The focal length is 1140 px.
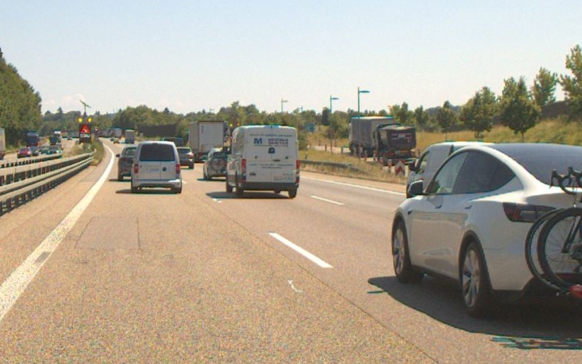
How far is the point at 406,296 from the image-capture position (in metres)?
12.5

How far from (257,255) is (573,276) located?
7.92 metres

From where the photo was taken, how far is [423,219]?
42.6 ft

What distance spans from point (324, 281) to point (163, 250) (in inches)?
173

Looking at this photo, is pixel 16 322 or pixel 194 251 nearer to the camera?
pixel 16 322

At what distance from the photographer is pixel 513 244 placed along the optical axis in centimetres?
1015

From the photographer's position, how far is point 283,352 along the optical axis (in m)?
8.97

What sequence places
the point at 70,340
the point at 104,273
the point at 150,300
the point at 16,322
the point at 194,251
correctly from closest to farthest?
the point at 70,340, the point at 16,322, the point at 150,300, the point at 104,273, the point at 194,251

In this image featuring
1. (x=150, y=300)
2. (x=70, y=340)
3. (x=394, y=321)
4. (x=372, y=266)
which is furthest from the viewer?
(x=372, y=266)

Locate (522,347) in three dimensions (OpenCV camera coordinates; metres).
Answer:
(1.84, 1.26, 9.46)

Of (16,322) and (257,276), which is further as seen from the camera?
(257,276)

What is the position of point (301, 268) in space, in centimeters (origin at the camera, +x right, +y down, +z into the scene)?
(13, 109, 1522)

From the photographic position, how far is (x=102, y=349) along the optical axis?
346 inches

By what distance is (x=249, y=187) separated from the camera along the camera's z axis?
3649 cm

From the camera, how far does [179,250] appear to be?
57.8 feet

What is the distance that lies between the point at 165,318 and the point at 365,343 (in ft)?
6.86

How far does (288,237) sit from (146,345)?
11.8 meters

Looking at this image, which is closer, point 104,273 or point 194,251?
point 104,273

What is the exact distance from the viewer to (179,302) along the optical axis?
11.6 m

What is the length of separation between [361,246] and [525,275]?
924cm

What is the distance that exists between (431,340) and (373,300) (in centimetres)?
247

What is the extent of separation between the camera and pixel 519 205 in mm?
10266

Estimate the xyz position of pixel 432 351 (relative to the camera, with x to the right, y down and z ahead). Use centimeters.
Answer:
(109, 126, 912)
